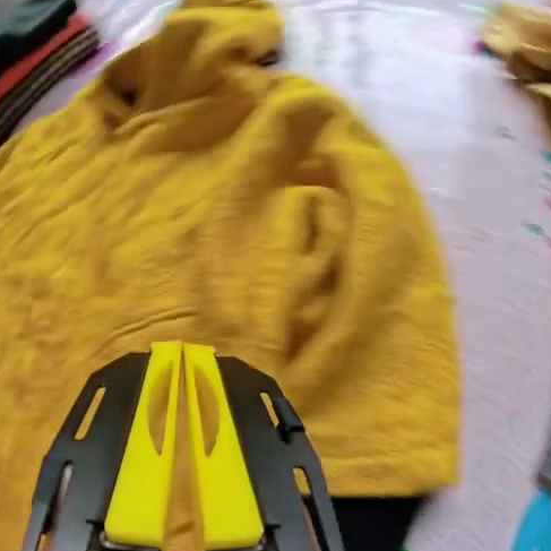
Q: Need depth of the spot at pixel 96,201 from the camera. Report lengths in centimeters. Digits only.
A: 35.0
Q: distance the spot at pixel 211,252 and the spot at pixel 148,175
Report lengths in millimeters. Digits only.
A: 140
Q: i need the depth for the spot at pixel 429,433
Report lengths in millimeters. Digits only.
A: 217
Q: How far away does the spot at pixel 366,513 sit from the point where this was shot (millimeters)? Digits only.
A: 200
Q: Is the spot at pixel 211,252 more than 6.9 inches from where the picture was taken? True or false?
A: true
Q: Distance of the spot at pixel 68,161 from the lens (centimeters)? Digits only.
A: 39.1
